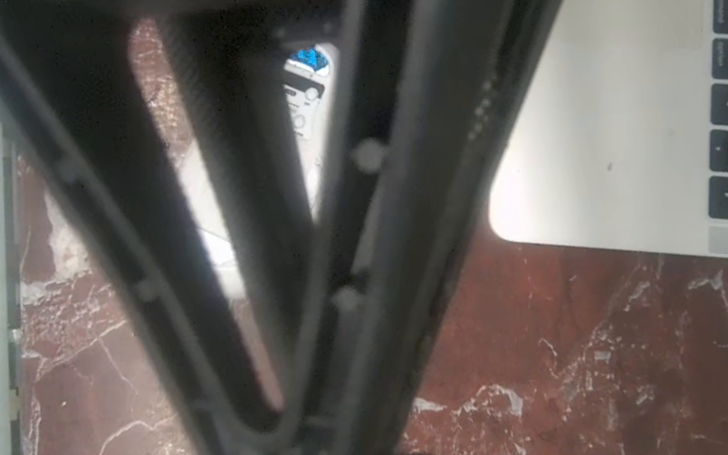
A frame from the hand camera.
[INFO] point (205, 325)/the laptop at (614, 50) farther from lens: The laptop at (614, 50)
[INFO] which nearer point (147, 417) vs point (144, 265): Point (144, 265)
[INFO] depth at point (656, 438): 10.3 inches
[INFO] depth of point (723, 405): 10.3 inches
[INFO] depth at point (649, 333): 10.4 inches
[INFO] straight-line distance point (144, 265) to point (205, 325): 0.4 inches
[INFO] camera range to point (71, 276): 11.2 inches
